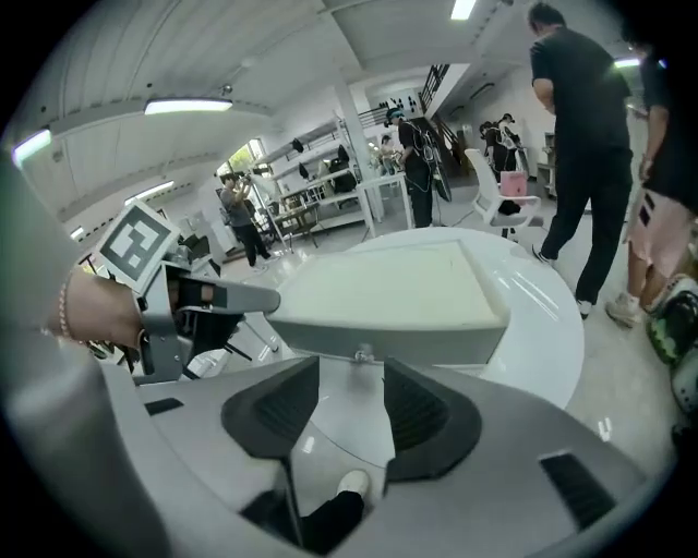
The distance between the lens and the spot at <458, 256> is 0.17 metres.
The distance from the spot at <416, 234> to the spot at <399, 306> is 0.34 metres.
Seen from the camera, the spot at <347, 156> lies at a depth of 2.18 metres.
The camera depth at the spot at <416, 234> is 0.42 metres.
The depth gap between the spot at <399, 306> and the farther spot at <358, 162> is 2.53 metres.
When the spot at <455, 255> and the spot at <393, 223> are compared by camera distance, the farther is the spot at <393, 223>.
